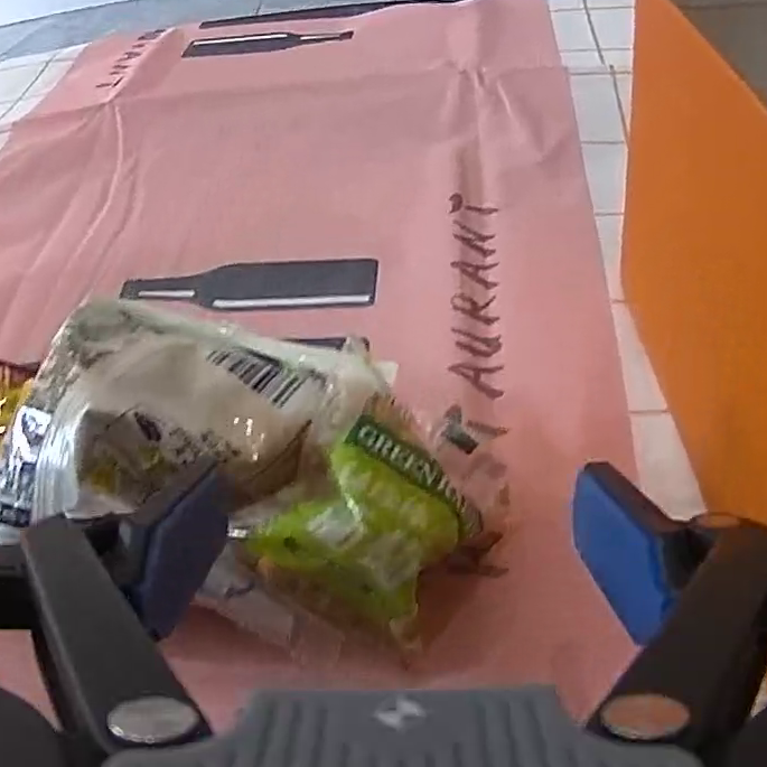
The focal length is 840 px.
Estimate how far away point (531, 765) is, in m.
0.05
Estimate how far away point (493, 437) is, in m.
0.25
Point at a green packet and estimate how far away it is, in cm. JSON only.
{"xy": [392, 516], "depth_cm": 17.7}
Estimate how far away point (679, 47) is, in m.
0.19
